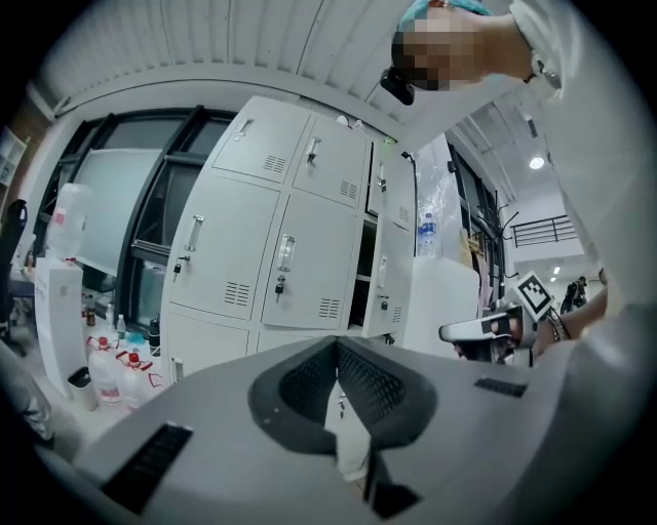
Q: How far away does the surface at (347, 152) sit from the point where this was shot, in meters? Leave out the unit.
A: 0.590
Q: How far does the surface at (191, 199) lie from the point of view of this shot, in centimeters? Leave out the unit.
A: 37.3
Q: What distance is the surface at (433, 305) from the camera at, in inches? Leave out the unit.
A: 21.7
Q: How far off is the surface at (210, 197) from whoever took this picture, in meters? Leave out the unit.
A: 0.397
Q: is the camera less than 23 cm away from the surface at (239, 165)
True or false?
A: false
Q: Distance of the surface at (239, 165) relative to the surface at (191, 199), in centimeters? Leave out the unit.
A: 19.4
